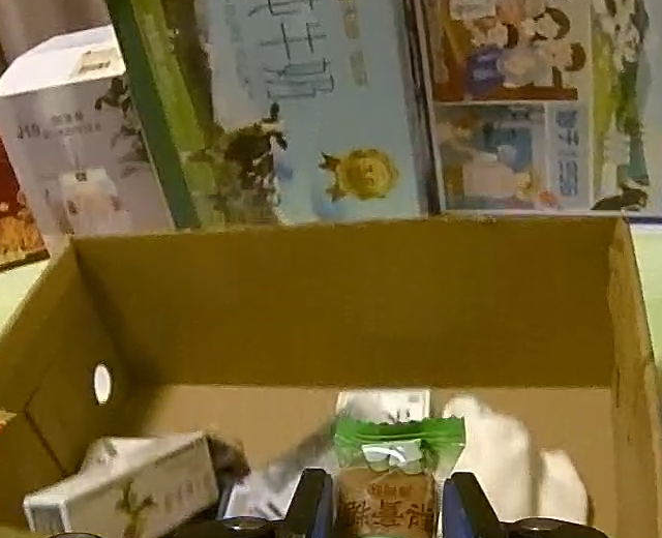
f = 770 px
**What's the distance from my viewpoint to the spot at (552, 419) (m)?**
I'd say 0.452 m.

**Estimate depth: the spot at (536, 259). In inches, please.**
About 16.2 in from the camera.

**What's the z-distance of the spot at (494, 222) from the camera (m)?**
Close to 0.404 m.

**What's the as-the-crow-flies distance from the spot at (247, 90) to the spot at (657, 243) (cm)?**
roughly 33.4 cm

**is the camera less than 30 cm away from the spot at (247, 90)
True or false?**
False

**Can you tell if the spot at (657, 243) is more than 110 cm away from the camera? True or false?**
False

